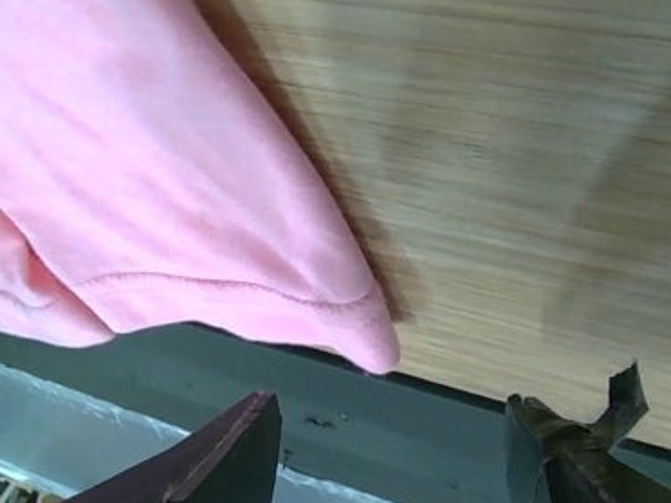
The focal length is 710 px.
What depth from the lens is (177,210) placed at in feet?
0.57

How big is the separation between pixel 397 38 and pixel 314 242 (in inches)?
2.11

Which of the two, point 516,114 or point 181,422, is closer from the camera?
point 516,114

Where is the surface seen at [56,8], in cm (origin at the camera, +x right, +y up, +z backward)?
(-4.9, 4.3, -13.5)

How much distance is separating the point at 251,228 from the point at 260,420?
0.05 metres

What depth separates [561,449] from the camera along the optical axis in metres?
0.10

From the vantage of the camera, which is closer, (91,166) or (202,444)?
(202,444)

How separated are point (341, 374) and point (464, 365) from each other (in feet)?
0.15

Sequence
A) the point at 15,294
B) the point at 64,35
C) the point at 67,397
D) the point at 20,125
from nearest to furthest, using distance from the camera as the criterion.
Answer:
the point at 64,35
the point at 20,125
the point at 15,294
the point at 67,397

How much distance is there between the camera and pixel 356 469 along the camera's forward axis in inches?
11.10

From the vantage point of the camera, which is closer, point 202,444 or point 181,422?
point 202,444

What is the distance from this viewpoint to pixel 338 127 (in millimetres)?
134

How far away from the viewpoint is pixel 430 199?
138mm

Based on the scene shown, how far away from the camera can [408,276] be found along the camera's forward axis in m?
0.16

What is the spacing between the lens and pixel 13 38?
14.9 cm

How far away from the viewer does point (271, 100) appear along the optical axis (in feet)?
0.45

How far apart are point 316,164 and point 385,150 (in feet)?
0.06

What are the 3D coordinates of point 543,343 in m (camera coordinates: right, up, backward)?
(0.048, -0.021, -0.159)

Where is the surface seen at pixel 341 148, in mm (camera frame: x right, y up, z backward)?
(1, 19, -138)

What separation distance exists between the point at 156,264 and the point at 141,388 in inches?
5.49

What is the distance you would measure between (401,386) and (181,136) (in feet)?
0.33

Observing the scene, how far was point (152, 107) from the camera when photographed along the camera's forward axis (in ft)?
0.47

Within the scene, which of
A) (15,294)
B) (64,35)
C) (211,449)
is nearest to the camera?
(211,449)
